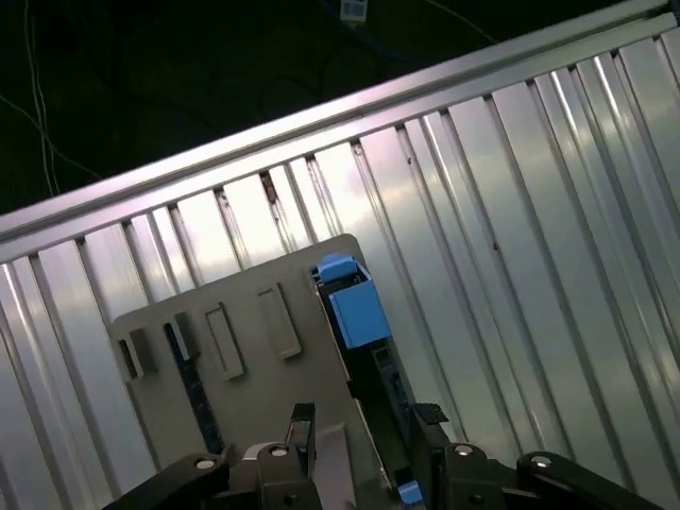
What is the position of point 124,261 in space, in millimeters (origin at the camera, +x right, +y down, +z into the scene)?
(-174, 2, 344)

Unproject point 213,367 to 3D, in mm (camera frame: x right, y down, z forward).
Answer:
(-99, 85, 335)

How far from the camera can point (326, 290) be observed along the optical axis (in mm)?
190

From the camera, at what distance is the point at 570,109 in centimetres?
36.0

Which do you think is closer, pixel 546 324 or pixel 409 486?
pixel 409 486

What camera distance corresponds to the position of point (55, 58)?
117.3 centimetres

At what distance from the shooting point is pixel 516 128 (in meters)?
0.358

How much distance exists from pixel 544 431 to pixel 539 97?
11.23 inches

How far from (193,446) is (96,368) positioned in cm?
10.2

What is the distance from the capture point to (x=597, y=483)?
0.331 ft

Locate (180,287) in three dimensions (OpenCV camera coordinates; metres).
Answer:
(-0.129, 0.023, 0.344)

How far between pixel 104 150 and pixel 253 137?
3.352ft

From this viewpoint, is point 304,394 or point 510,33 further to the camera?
point 510,33

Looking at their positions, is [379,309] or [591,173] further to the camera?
[591,173]

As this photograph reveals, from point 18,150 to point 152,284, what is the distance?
1155mm

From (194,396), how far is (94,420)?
3.82 inches

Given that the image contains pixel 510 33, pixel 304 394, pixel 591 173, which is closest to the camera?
pixel 304 394

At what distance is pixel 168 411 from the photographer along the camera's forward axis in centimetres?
33.4

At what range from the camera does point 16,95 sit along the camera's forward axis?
1174 mm

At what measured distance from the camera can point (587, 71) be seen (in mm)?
361

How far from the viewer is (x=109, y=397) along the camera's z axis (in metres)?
0.340

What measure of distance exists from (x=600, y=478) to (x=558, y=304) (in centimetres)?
27.9

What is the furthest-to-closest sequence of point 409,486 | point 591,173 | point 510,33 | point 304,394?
1. point 510,33
2. point 591,173
3. point 304,394
4. point 409,486
